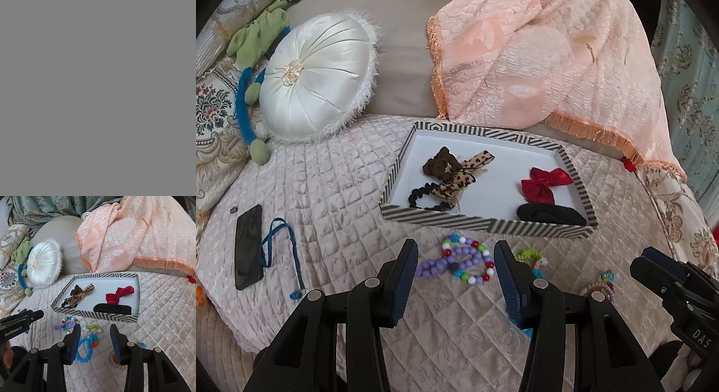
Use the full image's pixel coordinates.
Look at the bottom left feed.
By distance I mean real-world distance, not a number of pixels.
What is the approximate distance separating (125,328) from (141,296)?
0.152 metres

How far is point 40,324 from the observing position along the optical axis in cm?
32.4

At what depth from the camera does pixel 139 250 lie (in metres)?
0.385

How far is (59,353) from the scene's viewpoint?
5.9 cm

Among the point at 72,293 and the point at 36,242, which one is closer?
the point at 72,293

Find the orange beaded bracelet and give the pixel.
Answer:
(113, 359)

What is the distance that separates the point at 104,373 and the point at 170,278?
1.603 ft

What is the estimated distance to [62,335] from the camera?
0.262m

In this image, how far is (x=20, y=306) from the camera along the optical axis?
1.674ft

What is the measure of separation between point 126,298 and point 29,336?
1.390 feet

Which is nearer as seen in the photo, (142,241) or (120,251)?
(142,241)

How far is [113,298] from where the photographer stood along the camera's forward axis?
1.042 ft

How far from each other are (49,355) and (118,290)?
0.332 metres

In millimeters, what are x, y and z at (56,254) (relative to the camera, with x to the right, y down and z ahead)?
(-266, -264, 535)

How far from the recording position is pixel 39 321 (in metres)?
0.339

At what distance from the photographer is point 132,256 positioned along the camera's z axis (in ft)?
1.344

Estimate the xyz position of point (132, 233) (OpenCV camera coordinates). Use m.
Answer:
(0.170, -0.301, 0.362)

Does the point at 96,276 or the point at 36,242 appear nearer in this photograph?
the point at 96,276
